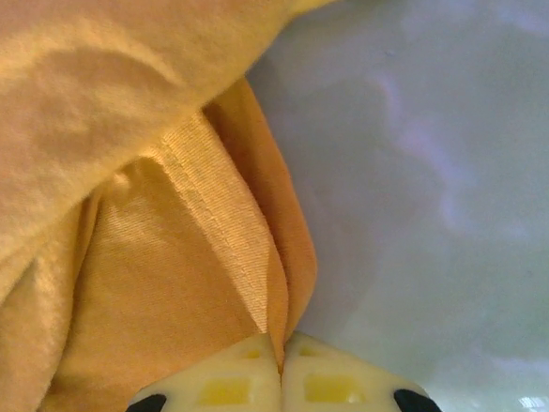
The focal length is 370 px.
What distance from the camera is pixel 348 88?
8.9 centimetres

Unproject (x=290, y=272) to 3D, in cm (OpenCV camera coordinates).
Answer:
(0.4, 1.7, 9.2)

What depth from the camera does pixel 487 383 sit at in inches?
3.47

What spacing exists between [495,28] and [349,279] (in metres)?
0.067

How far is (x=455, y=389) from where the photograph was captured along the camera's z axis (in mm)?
90

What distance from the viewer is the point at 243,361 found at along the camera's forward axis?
0.247ft

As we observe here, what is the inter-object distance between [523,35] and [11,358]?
16.5cm

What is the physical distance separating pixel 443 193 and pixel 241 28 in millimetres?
62

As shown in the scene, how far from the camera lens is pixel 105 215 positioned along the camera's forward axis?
10.4 centimetres

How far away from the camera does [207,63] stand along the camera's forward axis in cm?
8.9

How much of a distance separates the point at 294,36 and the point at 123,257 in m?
0.076

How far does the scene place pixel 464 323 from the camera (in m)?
0.088

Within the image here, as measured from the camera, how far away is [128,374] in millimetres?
109

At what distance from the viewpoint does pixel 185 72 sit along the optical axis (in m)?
0.089

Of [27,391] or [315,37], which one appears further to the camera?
[27,391]

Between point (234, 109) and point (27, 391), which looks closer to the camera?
point (234, 109)

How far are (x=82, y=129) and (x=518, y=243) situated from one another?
0.111m

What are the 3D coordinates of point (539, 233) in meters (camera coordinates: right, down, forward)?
(0.061, 0.006, 0.084)

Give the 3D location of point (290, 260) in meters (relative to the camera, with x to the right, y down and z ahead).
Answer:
(0.004, 0.014, 0.092)

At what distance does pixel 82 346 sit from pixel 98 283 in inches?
0.86
